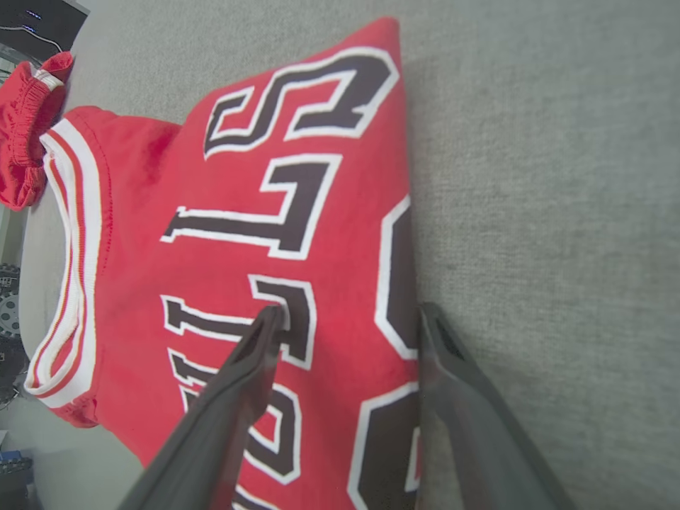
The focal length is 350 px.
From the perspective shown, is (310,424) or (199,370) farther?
(199,370)

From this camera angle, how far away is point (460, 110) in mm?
92

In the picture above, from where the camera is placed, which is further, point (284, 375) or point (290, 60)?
point (290, 60)

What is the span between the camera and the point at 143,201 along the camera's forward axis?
145mm

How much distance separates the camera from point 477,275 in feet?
0.28

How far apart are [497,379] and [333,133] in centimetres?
6.9

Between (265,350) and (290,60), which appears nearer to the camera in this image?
(265,350)

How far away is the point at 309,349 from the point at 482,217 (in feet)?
0.18

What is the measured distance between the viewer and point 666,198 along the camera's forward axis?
0.07 metres

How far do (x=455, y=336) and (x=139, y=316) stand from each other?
0.12 m

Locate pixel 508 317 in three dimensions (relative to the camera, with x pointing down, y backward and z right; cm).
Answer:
(1.5, -8.0, 3.9)

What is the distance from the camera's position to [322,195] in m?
0.08

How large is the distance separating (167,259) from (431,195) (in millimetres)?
90

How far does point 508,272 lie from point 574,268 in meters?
0.01

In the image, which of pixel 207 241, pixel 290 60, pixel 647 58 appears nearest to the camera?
pixel 647 58

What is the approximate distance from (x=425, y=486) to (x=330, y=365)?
41 mm

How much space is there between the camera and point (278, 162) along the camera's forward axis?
0.300 ft

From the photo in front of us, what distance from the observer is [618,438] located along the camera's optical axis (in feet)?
0.22

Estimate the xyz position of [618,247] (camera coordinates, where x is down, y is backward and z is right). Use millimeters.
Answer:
(-1, -69, 56)

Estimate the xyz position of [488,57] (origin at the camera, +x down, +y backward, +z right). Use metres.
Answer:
(-0.051, -0.089, 0.038)

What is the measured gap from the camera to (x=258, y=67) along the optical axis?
14.8 cm

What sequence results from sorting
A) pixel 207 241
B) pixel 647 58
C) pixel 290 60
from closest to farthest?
pixel 647 58 → pixel 207 241 → pixel 290 60

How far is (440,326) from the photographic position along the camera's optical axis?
0.277 ft
